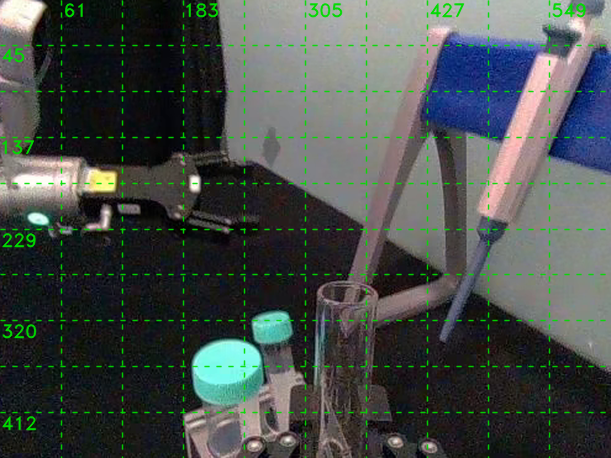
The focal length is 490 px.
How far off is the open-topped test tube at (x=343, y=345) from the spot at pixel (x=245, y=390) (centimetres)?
11 cm

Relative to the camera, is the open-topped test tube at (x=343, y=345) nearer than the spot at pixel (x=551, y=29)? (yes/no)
yes

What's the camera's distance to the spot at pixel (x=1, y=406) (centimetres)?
37 cm

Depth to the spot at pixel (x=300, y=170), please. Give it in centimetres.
85 cm

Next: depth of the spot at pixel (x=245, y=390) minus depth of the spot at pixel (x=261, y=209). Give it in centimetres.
-52 cm

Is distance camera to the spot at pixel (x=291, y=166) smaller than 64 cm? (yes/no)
no

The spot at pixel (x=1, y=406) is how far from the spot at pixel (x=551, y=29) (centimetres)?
46 cm

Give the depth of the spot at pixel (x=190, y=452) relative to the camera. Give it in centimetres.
27 cm

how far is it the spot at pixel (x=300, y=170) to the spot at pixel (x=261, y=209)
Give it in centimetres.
13 cm

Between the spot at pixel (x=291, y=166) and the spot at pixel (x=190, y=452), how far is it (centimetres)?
64 cm

